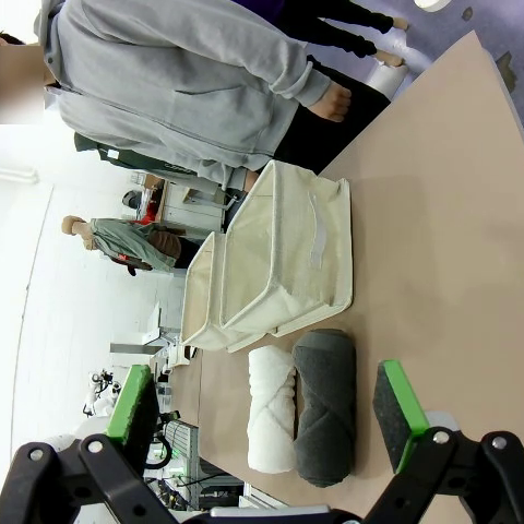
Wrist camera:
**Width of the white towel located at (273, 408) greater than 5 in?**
no

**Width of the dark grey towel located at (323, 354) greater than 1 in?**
yes

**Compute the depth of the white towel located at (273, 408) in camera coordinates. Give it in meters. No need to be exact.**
0.62 m

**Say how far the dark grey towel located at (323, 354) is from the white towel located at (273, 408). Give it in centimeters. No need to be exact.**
17 cm

